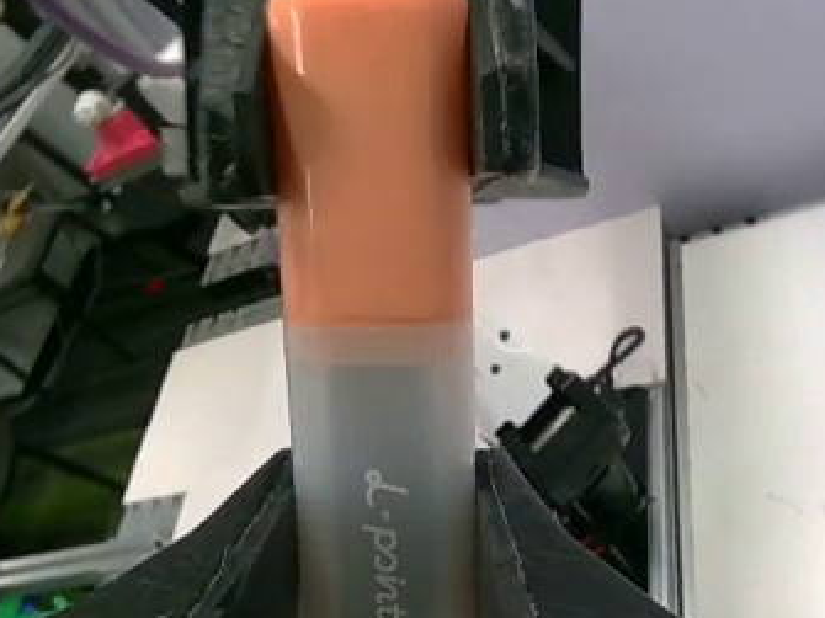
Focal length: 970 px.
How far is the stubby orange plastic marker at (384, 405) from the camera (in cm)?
12.4
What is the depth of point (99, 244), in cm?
285.9
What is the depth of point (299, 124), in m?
0.118
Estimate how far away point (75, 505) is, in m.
2.290
